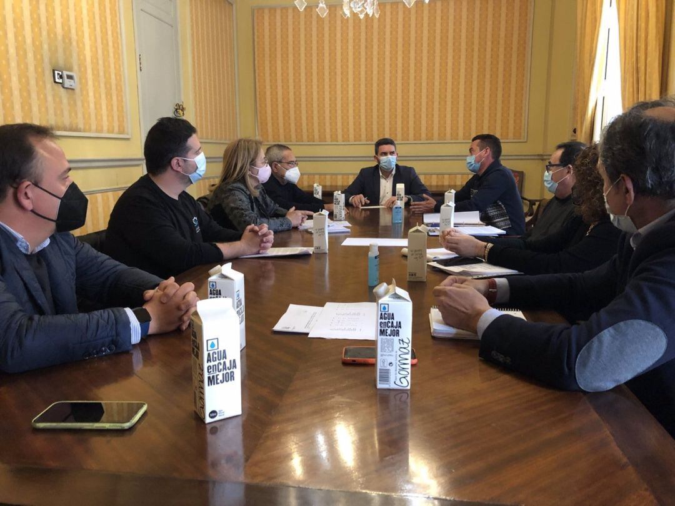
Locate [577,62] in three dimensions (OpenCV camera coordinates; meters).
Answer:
(2.39, -1.90, 5.37)

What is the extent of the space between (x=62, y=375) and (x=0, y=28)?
2.74 meters

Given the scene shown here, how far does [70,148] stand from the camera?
3596 millimetres

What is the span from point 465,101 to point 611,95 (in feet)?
6.46

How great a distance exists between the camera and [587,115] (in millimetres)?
4895

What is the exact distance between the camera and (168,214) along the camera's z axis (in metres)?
2.39

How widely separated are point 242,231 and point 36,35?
1749 millimetres

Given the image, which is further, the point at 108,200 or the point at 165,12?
the point at 165,12

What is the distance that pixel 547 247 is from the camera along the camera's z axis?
2.44 m

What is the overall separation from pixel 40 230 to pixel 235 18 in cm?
585

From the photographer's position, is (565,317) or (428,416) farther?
(565,317)

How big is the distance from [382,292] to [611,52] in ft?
15.3

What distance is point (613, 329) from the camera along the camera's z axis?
3.38 feet

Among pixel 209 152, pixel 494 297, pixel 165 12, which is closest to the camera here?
pixel 494 297

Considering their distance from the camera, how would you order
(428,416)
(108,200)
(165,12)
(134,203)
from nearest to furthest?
(428,416)
(134,203)
(108,200)
(165,12)

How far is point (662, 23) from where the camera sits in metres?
3.52

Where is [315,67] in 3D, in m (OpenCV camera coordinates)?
(-0.26, -2.26, 6.57)

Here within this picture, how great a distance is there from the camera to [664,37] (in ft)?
11.6

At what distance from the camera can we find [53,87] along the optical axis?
135 inches

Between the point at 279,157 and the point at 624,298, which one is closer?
the point at 624,298

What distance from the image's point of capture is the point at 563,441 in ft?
2.81

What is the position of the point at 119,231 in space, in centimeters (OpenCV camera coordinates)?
(-93, -9, 230)

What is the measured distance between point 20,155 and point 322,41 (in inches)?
221
